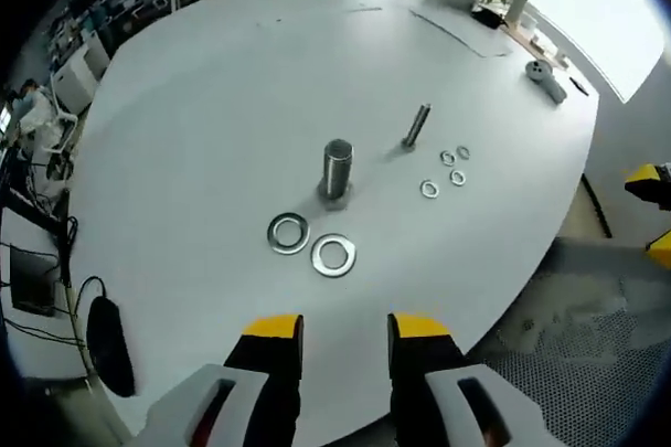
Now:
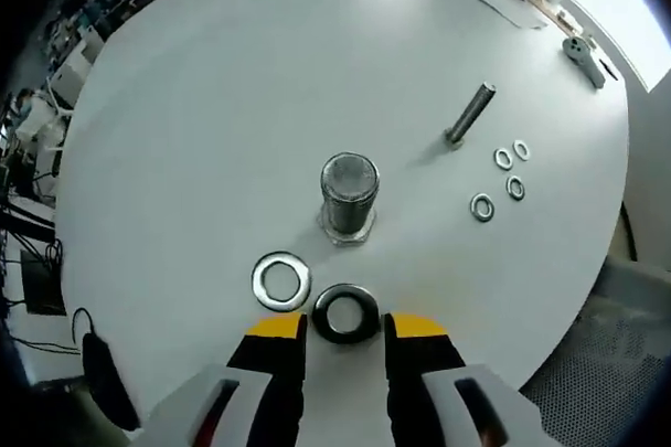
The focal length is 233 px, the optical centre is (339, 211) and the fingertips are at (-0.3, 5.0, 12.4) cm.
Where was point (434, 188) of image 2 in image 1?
[394, 176]
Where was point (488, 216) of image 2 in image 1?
[434, 196]
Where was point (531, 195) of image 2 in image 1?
[470, 184]
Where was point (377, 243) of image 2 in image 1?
[355, 208]
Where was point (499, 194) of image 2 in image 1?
[443, 182]
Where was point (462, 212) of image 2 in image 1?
[415, 192]
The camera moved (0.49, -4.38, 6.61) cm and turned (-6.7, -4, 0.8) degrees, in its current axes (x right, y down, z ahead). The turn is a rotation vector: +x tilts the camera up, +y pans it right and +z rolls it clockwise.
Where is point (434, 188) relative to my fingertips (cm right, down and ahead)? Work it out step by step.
Match in image 1: (394, 176)
Lens distortion: small
With the camera's turn undone = (394, 176) rotated by (6.7, 4, -0.8) degrees = (412, 146)
Parallax in y = 146 - 188 = -42 px
Pixels from centre = 146 - 211 = -65 px
Depth = (focal length * move down - pixels from centre * move ahead) / parallax = (233 * (-4.38) - (-65) * 6.61) / (-42) = (-1020.54 - (-429.65)) / (-42) = -590.89 / (-42) = 14.1 cm
Right of the camera ~ 6.1 cm
Down from the camera ~ -1.5 cm
Offset = (right, down, depth) - fingertips = (6.1, -1.5, 14.1) - (-0.3, 5.0, 12.4) = (6.4, -6.5, 1.7) cm
Is that point where the fingertips would close? no
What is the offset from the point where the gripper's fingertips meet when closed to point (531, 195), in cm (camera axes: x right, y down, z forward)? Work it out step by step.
Match in image 1: (470, 184)
Lens distortion: large, but it has little effect on this depth
With the camera's turn undone = (470, 184) rotated by (6.7, 4, -0.8) degrees = (495, 152)
Parallax in y = 152 - 195 = -43 px
Pixels from centre = 152 - 211 = -59 px
Depth = (focal length * move down - pixels from centre * move ahead) / parallax = (233 * (-4.38) - (-59) * 6.61) / (-43) = (-1020.54 - (-389.99)) / (-43) = -630.55 / (-43) = 14.7 cm
Right of the camera ~ 16.2 cm
Down from the camera ~ -1.3 cm
Offset = (right, down, depth) - fingertips = (16.2, -1.3, 14.7) - (-0.3, 5.0, 12.4) = (16.5, -6.3, 2.3) cm
Is that point where the fingertips would close? no
